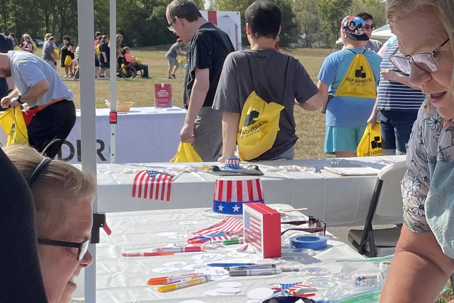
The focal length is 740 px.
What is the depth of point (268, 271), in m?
2.234
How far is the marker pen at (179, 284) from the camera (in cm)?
213.3
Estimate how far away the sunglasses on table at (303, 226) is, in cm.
271.7
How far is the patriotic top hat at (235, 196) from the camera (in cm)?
304.5
